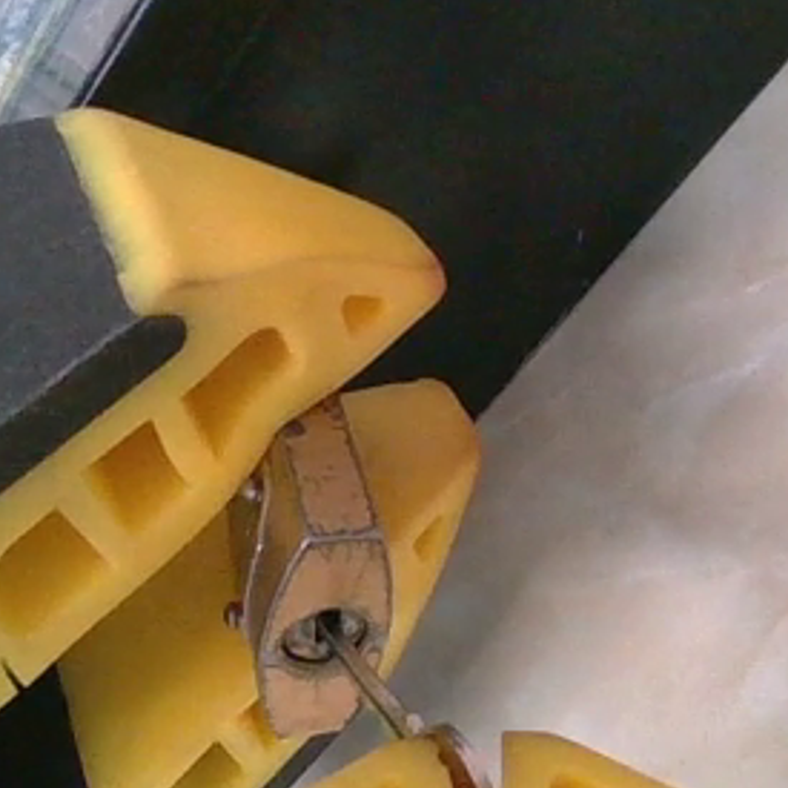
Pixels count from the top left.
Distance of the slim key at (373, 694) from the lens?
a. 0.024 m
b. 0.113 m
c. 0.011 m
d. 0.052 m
b

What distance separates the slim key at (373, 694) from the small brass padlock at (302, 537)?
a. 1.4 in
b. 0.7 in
b

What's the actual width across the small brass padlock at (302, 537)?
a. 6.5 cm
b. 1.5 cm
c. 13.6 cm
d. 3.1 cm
b

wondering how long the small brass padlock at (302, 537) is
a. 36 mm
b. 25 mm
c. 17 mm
a

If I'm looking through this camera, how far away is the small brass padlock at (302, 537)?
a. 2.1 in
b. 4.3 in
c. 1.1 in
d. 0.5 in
b

